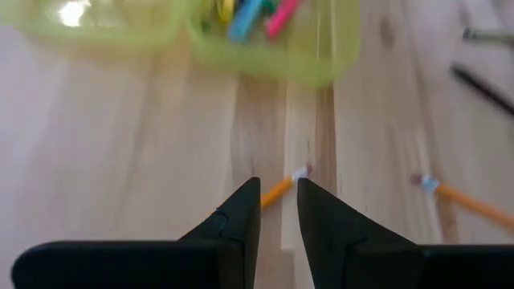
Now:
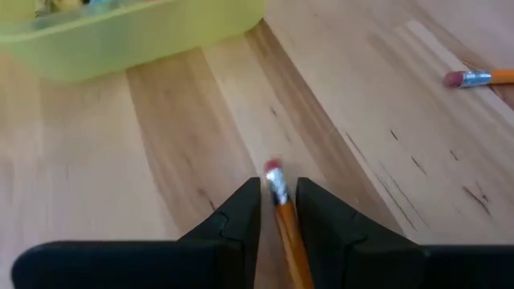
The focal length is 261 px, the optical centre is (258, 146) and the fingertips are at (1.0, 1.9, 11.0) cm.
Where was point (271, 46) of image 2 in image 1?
[328, 103]
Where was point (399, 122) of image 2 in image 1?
[372, 186]
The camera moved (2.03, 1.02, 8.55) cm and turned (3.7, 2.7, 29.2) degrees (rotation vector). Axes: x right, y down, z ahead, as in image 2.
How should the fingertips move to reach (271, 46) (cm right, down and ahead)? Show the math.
Match in image 1: (328, 103)
Lens distortion: small
With the camera's turn undone = (328, 103) rotated by (-3.7, -2.7, -29.2) degrees = (290, 95)
Shift in y = 95 − 46 = 49 px
Pixels from centre = 95 − 146 = -51 px
Depth = (focal length × move down − pixels from centre × move ahead) ÷ shift = (261 × 1.02 − (-51) × 8.55) ÷ 49 = (266.22 − (-436.05)) ÷ 49 = 702.27 ÷ 49 = 14.3 cm
Right of the camera = (x − centre x) × depth ÷ focal length = (271 − 258) × 14.3 ÷ 261 = 0.7 cm
Down from the camera = (y − centre y) × depth ÷ focal length = (46 − 146) × 14.3 ÷ 261 = -5.5 cm
From the fingertips = (right, down, depth) − fingertips = (0.7, -5.5, 14.3) − (1.0, 1.9, 11.0) = (-0.3, -7.4, 3.3) cm
Between the fingers? no
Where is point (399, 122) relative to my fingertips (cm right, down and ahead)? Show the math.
Match in image 1: (372, 186)
Lens distortion: small
With the camera's turn undone = (372, 186) rotated by (-3.7, -2.7, -29.2) degrees = (368, 145)
Shift in x = 368 − 399 = -31 px
Pixels from centre = 368 − 258 = 110 px
Depth = (focal length × move right − pixels from centre × move ahead) ÷ shift = (261 × 2.03 − 110 × 8.55) ÷ (-31) = (529.83 − 940.5) ÷ (-31) = -410.67 ÷ (-31) = 13.2 cm
Right of the camera = (x − centre x) × depth ÷ focal length = (399 − 258) × 13.2 ÷ 261 = 7.1 cm
Down from the camera = (y − centre y) × depth ÷ focal length = (122 − 146) × 13.2 ÷ 261 = -1.2 cm
From the fingertips = (right, down, depth) − fingertips = (7.1, -1.2, 13.2) − (1.0, 1.9, 11.0) = (6.1, -3.1, 2.2) cm
Between the fingers? no
